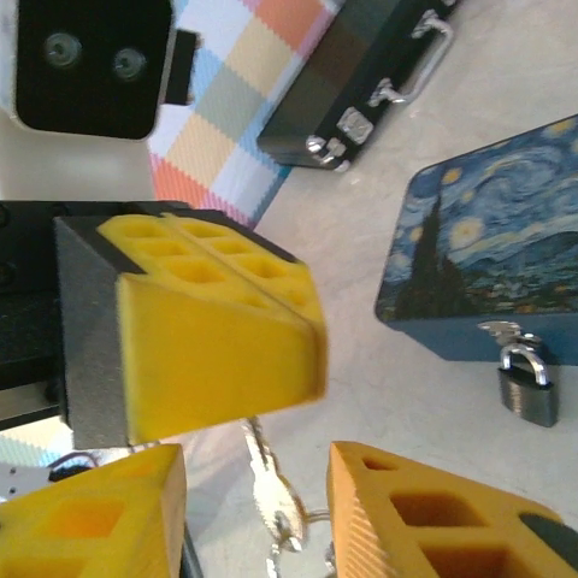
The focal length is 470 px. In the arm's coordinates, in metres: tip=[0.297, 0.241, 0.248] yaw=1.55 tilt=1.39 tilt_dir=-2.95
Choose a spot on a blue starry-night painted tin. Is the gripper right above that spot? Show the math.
Blue starry-night painted tin: pixel (542, 217)
Spot straight below the gripper: (254, 469)
Offset right in the image ≈ 0.064 m
Offset up in the image ≈ 0.172 m
Image right, in the arm's axes = (cos(yaw), sin(yaw)) = (cos(1.55), sin(1.55)) = (0.021, 1.000)
Image up, in the arm's axes = (-sin(yaw), cos(yaw)) = (-1.000, 0.021)
Move = offset right × image right + offset up × image up = 0.064 × (0.021, 1.000) + 0.172 × (-1.000, 0.021) = (-0.171, 0.068) m
Goal = tip + move = (0.297, 0.241) + (-0.171, 0.068) = (0.126, 0.309) m
Length of the move = √((-0.171)² + 0.068²) = 0.184 m
Lined up (within 0.02 m)? 0.184 ≥ 0.02, so no
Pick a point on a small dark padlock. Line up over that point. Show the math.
Small dark padlock: pixel (528, 385)
Spot straight below the gripper: (254, 469)
Offset right in the image ≈ 0.006 m
Offset up in the image ≈ 0.116 m
Image right, in the arm's axes = (cos(yaw), sin(yaw)) = (cos(1.55), sin(1.55)) = (0.021, 1.000)
Image up, in the arm's axes = (-sin(yaw), cos(yaw)) = (-1.000, 0.021)
Move = offset right × image right + offset up × image up = 0.006 × (0.021, 1.000) + 0.116 × (-1.000, 0.021) = (-0.116, 0.008) m
Goal = tip + move = (0.297, 0.241) + (-0.116, 0.008) = (0.181, 0.249) m
Length of the move = √((-0.116)² + 0.008²) = 0.116 m
Lined up before moving (within 0.02 m)? 0.116 ≥ 0.02, so no
